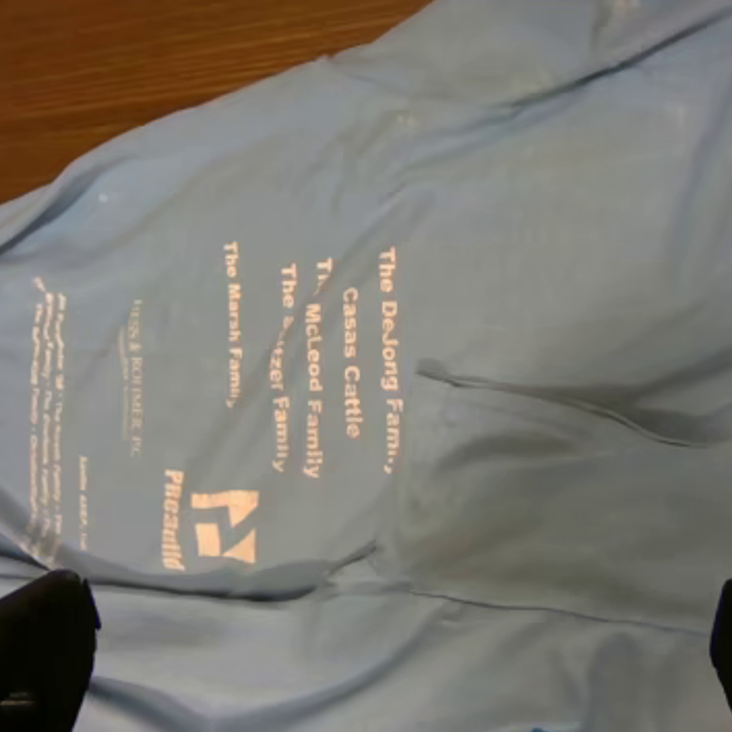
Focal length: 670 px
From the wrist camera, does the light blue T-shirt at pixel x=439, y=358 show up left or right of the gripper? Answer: Right
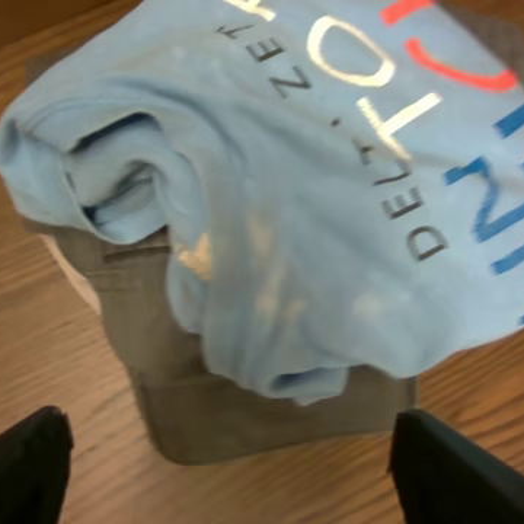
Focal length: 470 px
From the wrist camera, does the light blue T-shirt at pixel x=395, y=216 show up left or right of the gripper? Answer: Right
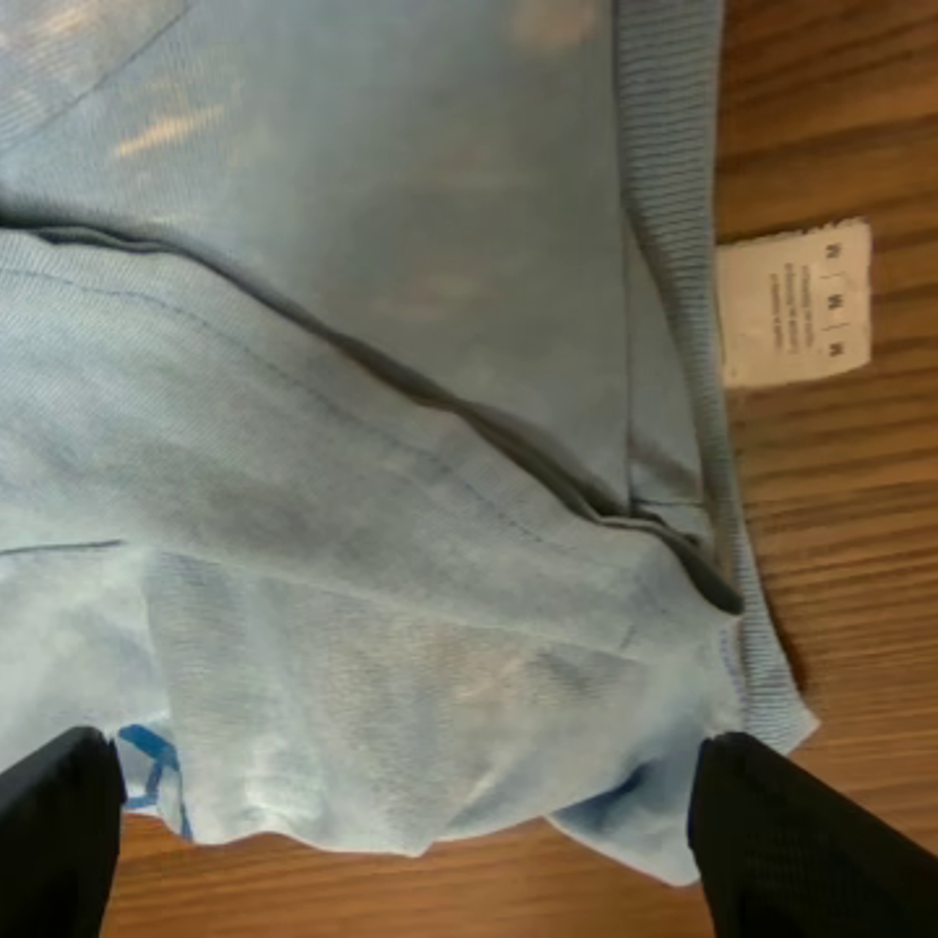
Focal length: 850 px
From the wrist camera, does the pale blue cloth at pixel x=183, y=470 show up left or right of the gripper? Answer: Left
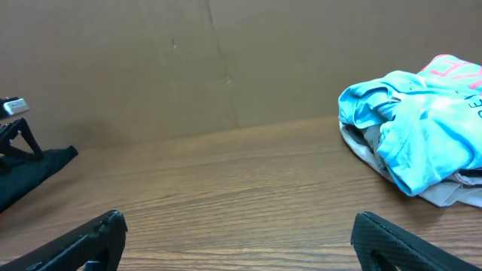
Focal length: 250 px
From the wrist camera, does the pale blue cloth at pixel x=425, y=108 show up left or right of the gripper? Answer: Right
